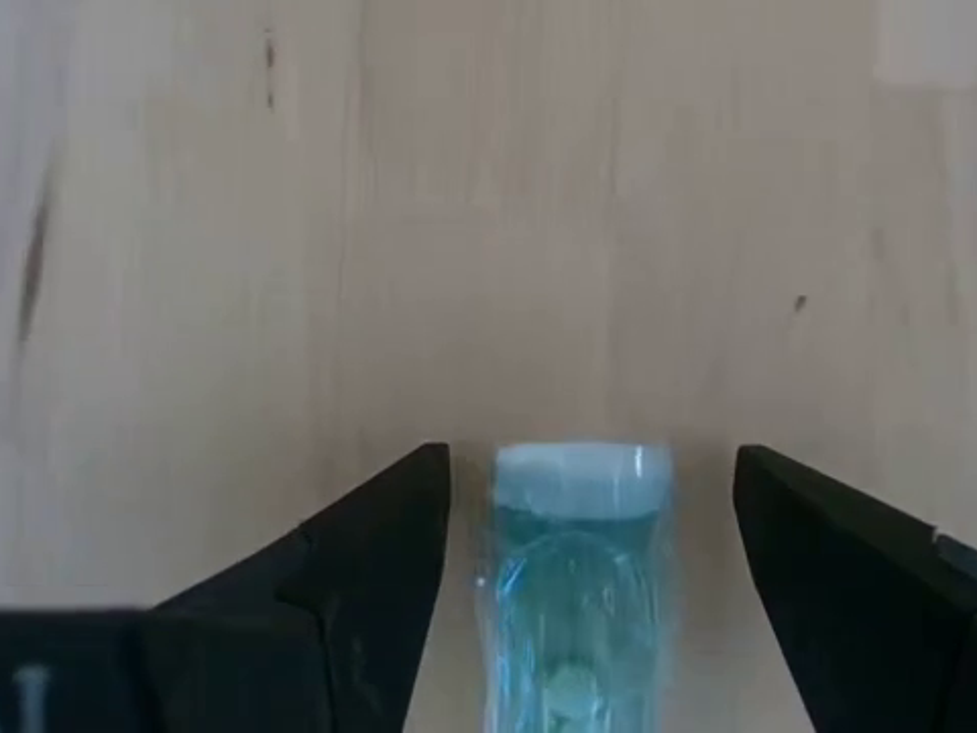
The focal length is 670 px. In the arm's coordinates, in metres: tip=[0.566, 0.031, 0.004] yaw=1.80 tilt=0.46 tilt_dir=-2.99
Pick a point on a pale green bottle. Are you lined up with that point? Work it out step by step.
Pale green bottle: at (579, 579)
Going straight down, the gripper lands at: (588, 477)
Error right in the picture: about -0.002 m
Error up in the picture: about -0.017 m
Picture right, in the arm's axes = (cos(yaw), sin(yaw)) = (cos(1.80), sin(1.80)) = (-0.227, 0.974)
Picture up, in the arm's axes = (-sin(yaw), cos(yaw)) = (-0.974, -0.227)
Move = error right * picture right + error up * picture up = -0.002 * (-0.227, 0.974) + (-0.017) * (-0.974, -0.227) = (0.017, 0.002) m
New position = tip + move = (0.566, 0.031) + (0.017, 0.002) = (0.583, 0.033) m
Length of the move = sqrt(0.017^2 + 0.002^2) = 0.017 m
Lined up (within 0.02 m)? 0.017 < 0.02, so yes
